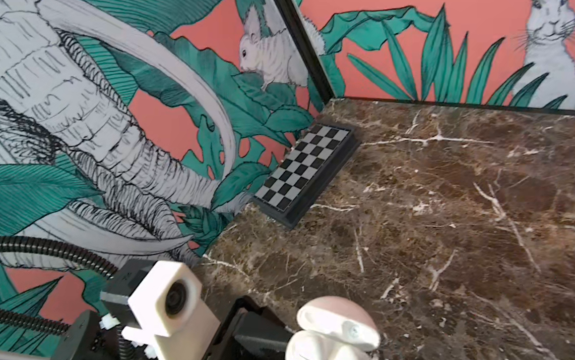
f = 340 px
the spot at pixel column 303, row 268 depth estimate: 60.7 centimeters
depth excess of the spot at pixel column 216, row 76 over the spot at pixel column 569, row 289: 39.2 centimeters
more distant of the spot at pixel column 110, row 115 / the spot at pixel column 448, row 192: The spot at pixel column 110, row 115
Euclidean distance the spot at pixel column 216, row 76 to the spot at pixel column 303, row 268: 44.0 centimeters
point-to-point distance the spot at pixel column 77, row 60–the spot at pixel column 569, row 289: 79.2 centimeters
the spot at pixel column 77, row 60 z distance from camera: 60.7 centimeters
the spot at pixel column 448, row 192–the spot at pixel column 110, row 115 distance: 62.0 centimeters
